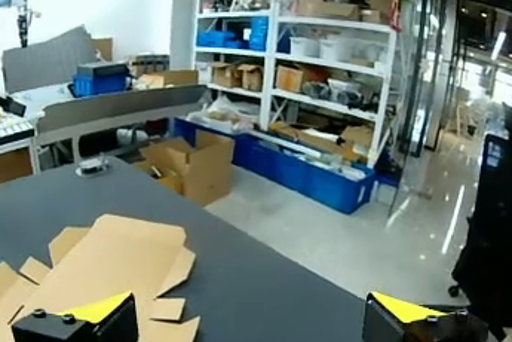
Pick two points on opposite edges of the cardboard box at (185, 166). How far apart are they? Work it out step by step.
Physical size: about 56.6 cm
Edges: (152, 164), (230, 170)
Size in the image = sqrt((230 - 152)^2 + (170 - 164)^2) = 78 px
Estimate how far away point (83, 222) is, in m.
0.56
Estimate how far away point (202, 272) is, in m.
0.48
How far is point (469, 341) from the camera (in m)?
0.06
